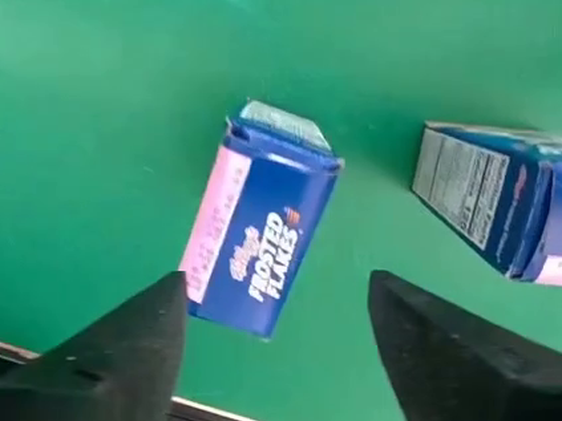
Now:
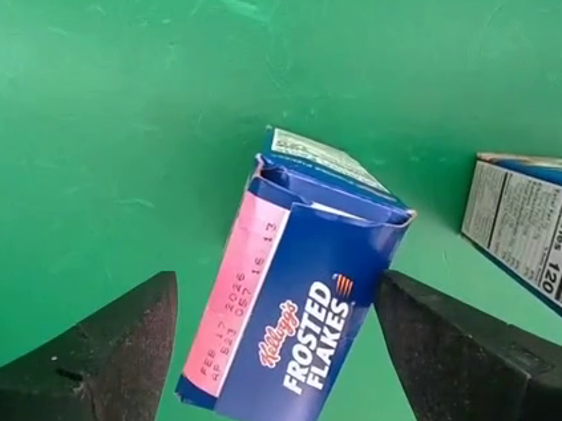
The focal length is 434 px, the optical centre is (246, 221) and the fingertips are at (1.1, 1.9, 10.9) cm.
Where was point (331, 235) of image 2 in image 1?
[282, 179]
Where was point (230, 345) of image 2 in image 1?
[209, 263]
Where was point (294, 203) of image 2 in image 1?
[255, 155]
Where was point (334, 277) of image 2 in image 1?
[285, 210]
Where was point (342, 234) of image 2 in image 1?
[290, 178]
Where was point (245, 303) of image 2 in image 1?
[219, 230]
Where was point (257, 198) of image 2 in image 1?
[228, 151]
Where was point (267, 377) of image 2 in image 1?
[237, 288]
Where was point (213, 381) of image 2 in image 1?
[196, 291]
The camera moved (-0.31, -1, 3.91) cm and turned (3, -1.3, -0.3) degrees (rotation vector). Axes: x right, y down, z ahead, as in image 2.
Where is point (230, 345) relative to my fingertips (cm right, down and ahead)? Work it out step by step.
Match in image 1: (209, 263)
Lens distortion: small
Without the rotation = (209, 263) rotated by (-3, 1.3, 0.3) degrees = (218, 286)
Disparity in y = 286 − 345 = -59 px
Pixels from centre = 286 − 221 = 65 px
Depth = (focal length × move down − pixels from centre × move ahead) / disparity = (434 × (-1) − 65 × 3.91) / (-59) = (-434 − 254.15) / (-59) = -688.15 / (-59) = 11.7 cm
Right of the camera = (x − centre x) × depth / focal length = (230 − 246) × 11.7 / 434 = -0.4 cm
Down from the camera = (y − centre y) × depth / focal length = (345 − 221) × 11.7 / 434 = 3.3 cm
From the fingertips = (right, down, depth) − fingertips = (-0.4, 3.3, 11.7) − (1.1, 1.9, 10.9) = (-1.5, 1.4, 0.8) cm
Between the fingers? maybe
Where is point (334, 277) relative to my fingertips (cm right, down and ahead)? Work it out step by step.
Match in image 1: (285, 210)
Lens distortion: small
Without the rotation = (285, 210) rotated by (-3, 1.3, 0.3) degrees = (295, 233)
Disparity in y = 233 − 277 = -44 px
Pixels from centre = 233 − 221 = 12 px
Depth = (focal length × move down − pixels from centre × move ahead) / disparity = (434 × (-1) − 12 × 3.91) / (-44) = (-434 − 46.92) / (-44) = -480.92 / (-44) = 10.9 cm
Right of the camera = (x − centre x) × depth / focal length = (334 − 246) × 10.9 / 434 = 2.2 cm
Down from the camera = (y − centre y) × depth / focal length = (277 − 221) × 10.9 / 434 = 1.4 cm
From the fingertips = (right, down, depth) − fingertips = (2.2, 1.4, 10.9) − (1.1, 1.9, 10.9) = (1.1, -0.5, 0.0) cm
Between the fingers? yes
